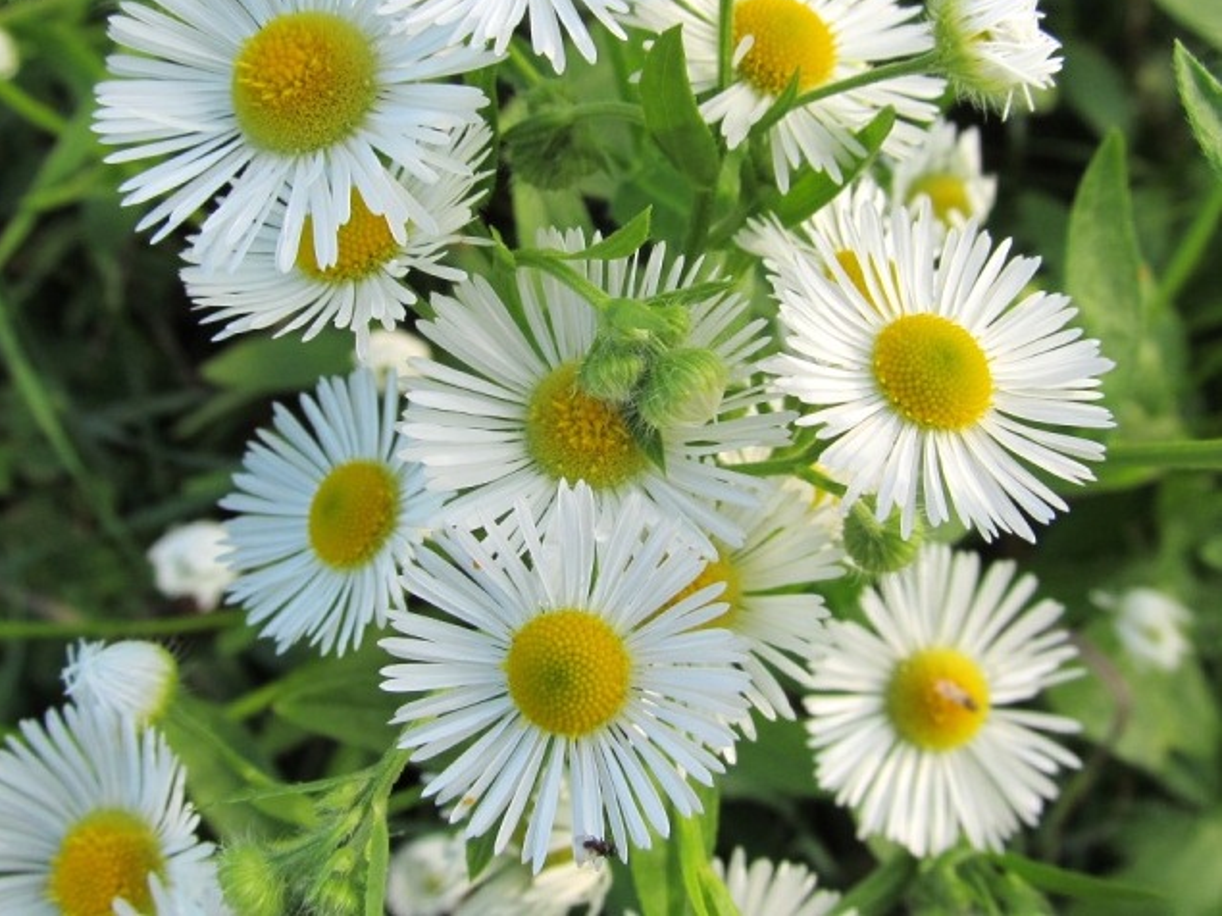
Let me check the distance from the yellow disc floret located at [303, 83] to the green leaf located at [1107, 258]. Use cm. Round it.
It comes to 5 centimetres.

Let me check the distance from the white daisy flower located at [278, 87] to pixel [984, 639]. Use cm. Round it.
It comes to 6 centimetres.

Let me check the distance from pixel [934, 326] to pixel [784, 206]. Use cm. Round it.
It comes to 1 centimetre.

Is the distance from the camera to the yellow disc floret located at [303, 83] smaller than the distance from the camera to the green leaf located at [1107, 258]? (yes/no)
yes

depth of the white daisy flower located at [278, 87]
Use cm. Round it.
Maybe 11 centimetres.

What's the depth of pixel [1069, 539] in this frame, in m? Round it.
About 0.16 metres from the camera.

